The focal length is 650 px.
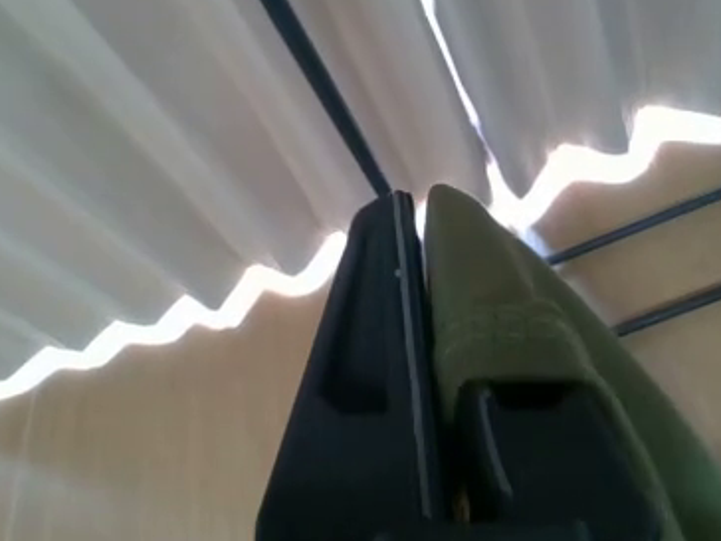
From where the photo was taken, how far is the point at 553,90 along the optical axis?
1043mm

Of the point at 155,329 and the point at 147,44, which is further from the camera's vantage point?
the point at 155,329

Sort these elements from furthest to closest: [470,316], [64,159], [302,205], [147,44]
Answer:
[302,205] → [64,159] → [147,44] → [470,316]

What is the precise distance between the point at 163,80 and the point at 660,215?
2.649ft

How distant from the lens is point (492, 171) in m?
1.14

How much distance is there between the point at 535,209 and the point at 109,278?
815 millimetres

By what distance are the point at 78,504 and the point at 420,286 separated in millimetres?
1373

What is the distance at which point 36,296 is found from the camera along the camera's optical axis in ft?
4.18

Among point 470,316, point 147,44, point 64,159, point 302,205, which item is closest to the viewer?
point 470,316

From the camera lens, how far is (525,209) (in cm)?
117.7

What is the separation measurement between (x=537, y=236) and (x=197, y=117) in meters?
0.61

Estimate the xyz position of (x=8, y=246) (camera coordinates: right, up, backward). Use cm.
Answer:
(-61.9, 4.3, -115.1)

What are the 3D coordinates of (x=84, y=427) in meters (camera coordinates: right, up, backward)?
(-0.569, -0.322, -1.361)

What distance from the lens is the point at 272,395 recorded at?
1.22 meters

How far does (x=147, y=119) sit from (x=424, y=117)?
0.43 m

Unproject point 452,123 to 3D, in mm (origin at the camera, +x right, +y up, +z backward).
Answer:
(148, 236, -1033)

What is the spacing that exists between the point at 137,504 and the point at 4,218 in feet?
1.85

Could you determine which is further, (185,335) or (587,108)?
(185,335)

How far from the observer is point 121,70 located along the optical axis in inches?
34.36

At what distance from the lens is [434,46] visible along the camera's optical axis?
91.5cm

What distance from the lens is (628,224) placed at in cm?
108.2

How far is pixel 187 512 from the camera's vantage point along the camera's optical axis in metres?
1.17

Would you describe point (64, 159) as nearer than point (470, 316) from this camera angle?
No
